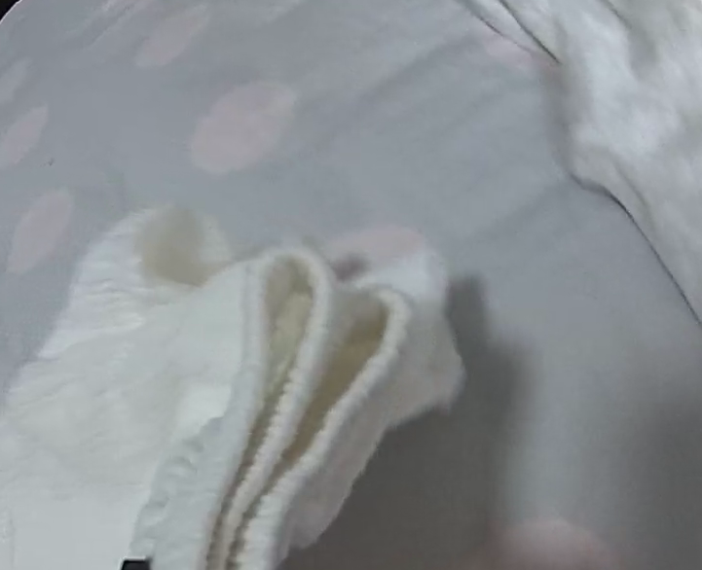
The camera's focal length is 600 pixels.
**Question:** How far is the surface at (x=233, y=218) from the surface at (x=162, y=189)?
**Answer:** My estimate is 2.6 inches.

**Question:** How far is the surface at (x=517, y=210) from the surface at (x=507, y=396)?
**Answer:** My estimate is 3.0 inches.

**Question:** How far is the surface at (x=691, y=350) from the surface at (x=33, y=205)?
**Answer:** My estimate is 16.5 inches.

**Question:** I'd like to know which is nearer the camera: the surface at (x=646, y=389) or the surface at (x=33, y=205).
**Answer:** The surface at (x=646, y=389), it seems.

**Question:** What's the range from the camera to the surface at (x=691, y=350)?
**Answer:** It's roughly 7.4 inches from the lens.

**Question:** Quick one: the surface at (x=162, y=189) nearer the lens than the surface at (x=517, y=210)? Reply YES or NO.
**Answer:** NO

